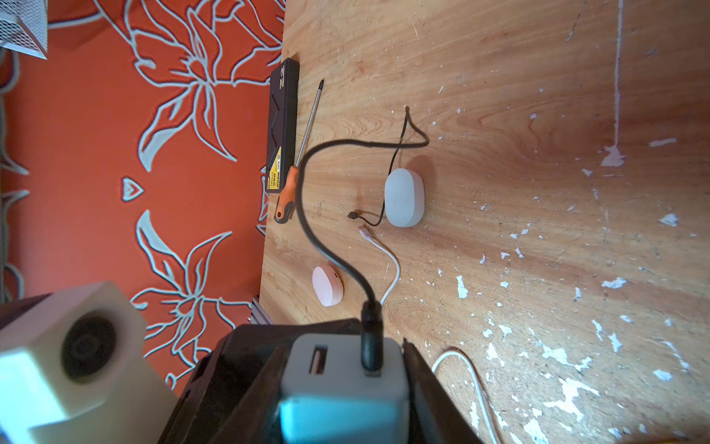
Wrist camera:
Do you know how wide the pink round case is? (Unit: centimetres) 4.6
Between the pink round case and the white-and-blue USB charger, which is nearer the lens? white-and-blue USB charger
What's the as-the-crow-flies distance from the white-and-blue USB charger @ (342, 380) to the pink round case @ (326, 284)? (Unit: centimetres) 29.6
